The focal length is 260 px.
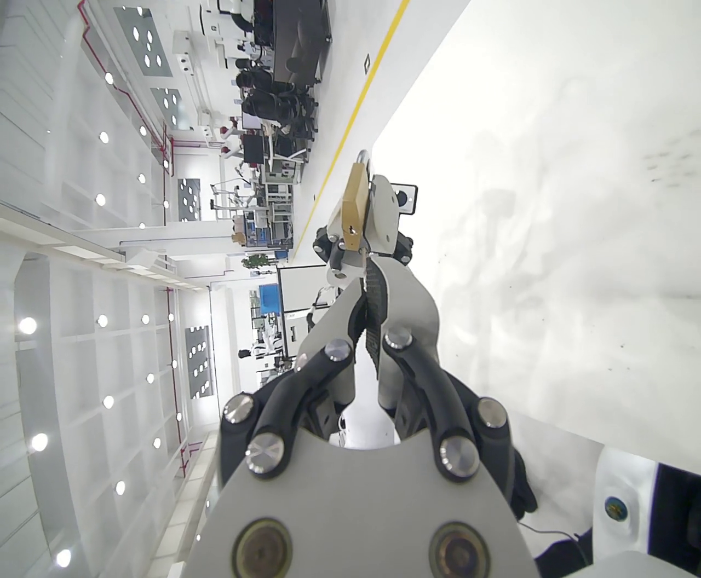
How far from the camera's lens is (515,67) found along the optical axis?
0.31 meters

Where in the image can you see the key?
(361, 252)

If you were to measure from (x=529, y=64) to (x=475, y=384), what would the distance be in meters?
0.46

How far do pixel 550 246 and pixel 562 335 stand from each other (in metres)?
0.10

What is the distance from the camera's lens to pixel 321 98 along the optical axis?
3.68m

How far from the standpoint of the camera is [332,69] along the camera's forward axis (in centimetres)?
316.1

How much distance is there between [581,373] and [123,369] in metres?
5.88

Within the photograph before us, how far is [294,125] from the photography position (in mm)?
4069

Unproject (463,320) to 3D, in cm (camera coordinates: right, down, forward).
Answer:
(18.5, 7.8, 45.4)

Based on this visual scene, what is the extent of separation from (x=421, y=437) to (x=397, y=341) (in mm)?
28

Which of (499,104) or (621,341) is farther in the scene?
(499,104)

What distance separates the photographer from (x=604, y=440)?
0.849ft

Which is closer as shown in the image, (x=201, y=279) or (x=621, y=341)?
(x=621, y=341)

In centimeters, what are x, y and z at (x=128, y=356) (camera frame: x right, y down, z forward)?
(-402.3, 142.4, 430.1)

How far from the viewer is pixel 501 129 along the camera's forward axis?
341 mm

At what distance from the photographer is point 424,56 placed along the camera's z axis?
5.041ft

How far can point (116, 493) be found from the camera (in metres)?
3.35

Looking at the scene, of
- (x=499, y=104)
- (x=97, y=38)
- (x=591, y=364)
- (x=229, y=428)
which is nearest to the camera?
(x=229, y=428)
